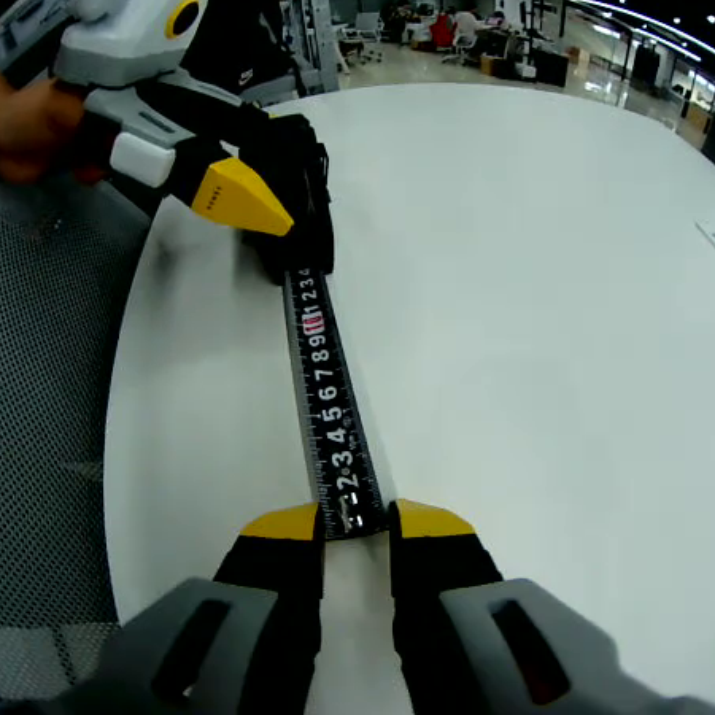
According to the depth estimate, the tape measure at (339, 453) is 13 centimetres from the camera.
